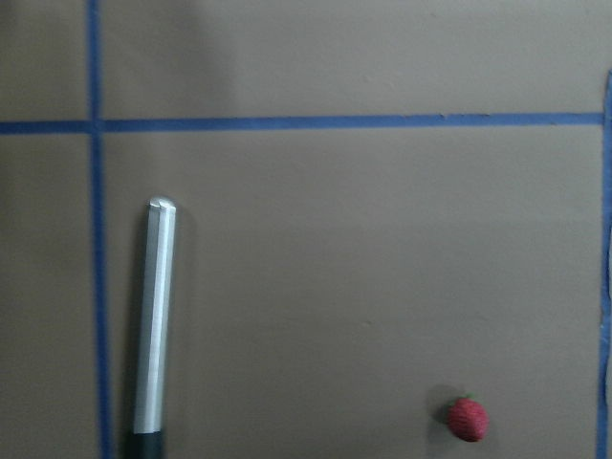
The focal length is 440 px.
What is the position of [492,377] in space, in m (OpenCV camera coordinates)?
(0.150, 0.117, 0.358)

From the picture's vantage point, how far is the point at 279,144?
34.0 cm

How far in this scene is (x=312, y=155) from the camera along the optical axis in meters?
0.342

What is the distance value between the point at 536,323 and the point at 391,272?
0.126 m

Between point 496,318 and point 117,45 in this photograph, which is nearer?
point 117,45

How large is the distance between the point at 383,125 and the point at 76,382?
1.011 feet

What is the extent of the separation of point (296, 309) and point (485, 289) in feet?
0.494

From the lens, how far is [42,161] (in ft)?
1.088

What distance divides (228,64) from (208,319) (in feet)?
0.640

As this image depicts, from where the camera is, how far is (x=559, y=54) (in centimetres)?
34.8

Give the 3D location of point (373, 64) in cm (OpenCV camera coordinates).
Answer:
(5.1, -12.8, 34.1)

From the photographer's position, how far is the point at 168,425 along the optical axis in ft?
1.134

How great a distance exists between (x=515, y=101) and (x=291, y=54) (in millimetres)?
179

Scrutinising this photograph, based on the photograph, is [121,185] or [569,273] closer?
[121,185]

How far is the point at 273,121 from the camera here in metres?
0.339

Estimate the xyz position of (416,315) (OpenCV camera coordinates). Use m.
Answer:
(0.087, 0.066, 0.352)

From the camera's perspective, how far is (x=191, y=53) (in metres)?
0.333

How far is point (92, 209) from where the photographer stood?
33.5 cm

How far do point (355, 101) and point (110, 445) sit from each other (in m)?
0.326

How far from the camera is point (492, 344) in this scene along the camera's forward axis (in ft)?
1.169
